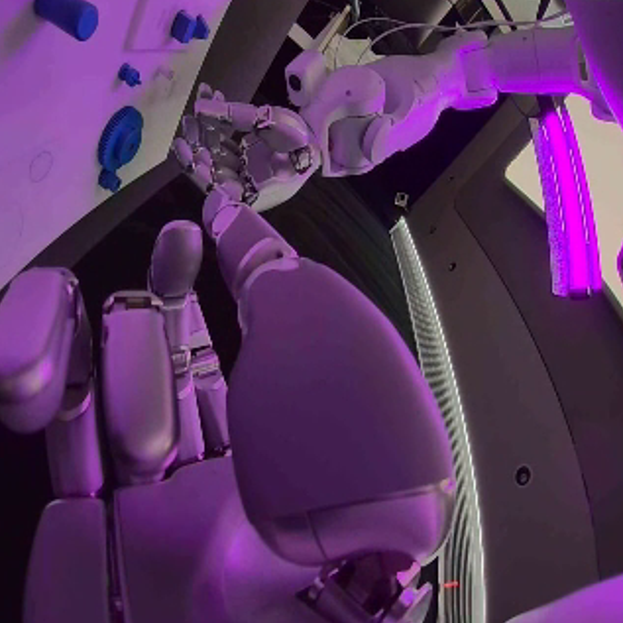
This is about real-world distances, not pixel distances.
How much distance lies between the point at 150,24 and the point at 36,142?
0.124 m

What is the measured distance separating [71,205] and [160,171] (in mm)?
239

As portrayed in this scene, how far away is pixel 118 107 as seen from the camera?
0.177 meters

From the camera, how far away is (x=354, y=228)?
2.189 meters

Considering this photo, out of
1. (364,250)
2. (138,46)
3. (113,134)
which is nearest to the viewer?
(138,46)

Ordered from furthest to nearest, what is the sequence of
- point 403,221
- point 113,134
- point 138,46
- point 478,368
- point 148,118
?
point 403,221
point 478,368
point 148,118
point 113,134
point 138,46

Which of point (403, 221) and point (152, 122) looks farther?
point (403, 221)

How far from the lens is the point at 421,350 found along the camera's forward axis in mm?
2078

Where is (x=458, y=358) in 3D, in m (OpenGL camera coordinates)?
(1.077, -0.271, -1.798)

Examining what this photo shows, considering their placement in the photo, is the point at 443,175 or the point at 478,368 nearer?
the point at 478,368

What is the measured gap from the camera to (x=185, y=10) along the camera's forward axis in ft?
0.550

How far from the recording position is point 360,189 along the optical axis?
294.7 cm

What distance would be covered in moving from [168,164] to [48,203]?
30.1 cm

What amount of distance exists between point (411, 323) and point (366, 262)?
657mm

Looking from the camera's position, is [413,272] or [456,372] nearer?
[456,372]

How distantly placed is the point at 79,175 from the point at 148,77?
0.110 metres

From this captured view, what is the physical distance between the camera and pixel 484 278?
187.3 cm

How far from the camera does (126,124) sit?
0.627 ft

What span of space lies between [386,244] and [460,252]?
0.817 m

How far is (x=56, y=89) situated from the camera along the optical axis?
0.096m

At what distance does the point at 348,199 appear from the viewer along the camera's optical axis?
2.478 metres

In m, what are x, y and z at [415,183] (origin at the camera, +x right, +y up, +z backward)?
(1.269, 1.169, -2.917)

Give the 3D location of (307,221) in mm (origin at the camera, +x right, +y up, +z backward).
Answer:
(-15, 439, -1580)
